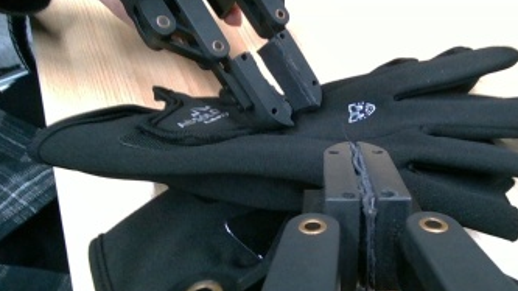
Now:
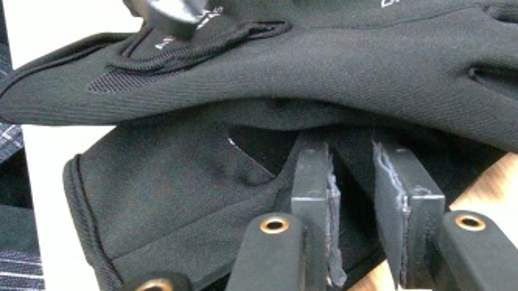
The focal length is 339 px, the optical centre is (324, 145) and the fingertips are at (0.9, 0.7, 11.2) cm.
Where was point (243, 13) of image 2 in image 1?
[242, 120]
